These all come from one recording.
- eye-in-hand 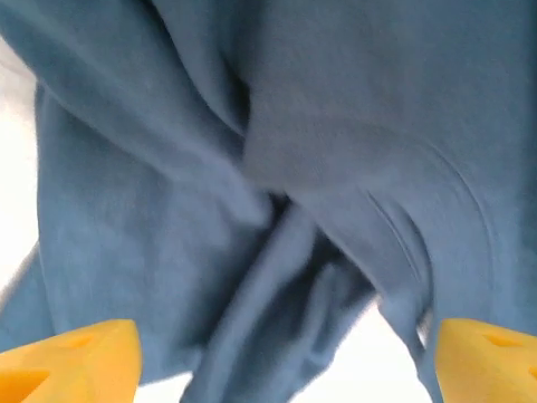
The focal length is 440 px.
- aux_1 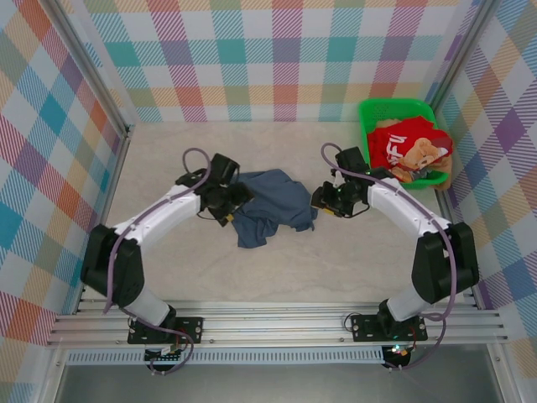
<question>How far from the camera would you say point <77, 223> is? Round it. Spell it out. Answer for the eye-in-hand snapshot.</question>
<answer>Thirteen centimetres</answer>
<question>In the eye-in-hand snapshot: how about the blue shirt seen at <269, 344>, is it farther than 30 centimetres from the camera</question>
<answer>Nope</answer>
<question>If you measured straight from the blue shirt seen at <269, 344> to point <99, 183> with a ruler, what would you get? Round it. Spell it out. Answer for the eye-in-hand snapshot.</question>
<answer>Eight centimetres</answer>
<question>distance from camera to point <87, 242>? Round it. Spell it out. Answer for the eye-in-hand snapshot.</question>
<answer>Fourteen centimetres</answer>
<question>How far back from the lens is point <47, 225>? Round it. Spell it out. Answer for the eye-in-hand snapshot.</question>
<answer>Thirteen centimetres</answer>
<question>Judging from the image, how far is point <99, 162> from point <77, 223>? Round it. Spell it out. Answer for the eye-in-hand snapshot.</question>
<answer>Two centimetres</answer>
